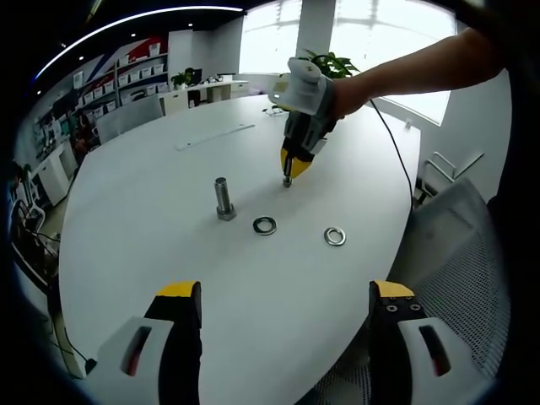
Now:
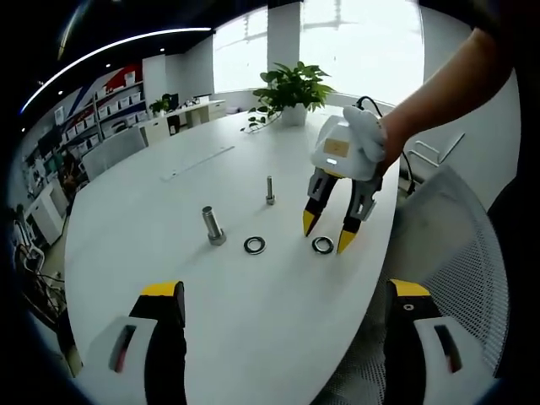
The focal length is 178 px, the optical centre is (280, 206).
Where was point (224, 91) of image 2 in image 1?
[249, 73]
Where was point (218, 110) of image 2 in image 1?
[241, 91]
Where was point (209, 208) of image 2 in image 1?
[223, 180]
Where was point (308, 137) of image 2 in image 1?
hidden
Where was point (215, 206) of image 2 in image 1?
[228, 180]
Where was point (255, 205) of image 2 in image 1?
[270, 185]
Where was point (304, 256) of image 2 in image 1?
[315, 245]
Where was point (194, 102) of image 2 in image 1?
[217, 79]
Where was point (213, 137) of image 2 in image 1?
[233, 114]
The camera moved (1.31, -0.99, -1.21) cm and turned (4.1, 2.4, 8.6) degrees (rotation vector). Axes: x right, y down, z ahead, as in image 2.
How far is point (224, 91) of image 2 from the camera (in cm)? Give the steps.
Same point in image 1: (249, 73)
Lens distortion: too large to triangulate
Depth by eye ≈ 349.1 cm
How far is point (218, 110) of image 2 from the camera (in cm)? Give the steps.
Same point in image 1: (241, 91)
Lens distortion: too large to triangulate
Depth by eye ≈ 327.5 cm
